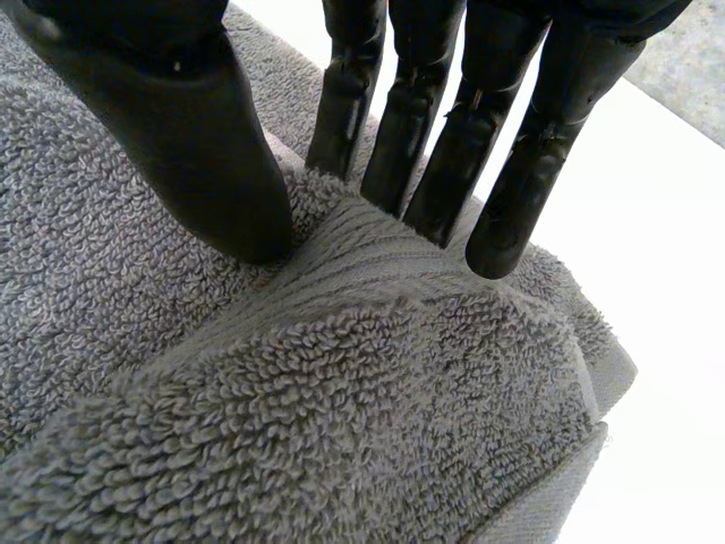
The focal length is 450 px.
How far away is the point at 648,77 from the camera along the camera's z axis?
0.470 m

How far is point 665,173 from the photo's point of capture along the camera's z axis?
0.385 metres

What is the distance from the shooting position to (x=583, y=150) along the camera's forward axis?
0.370 metres

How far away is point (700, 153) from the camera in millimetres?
420

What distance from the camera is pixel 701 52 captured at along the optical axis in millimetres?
435

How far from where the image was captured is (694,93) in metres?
0.451
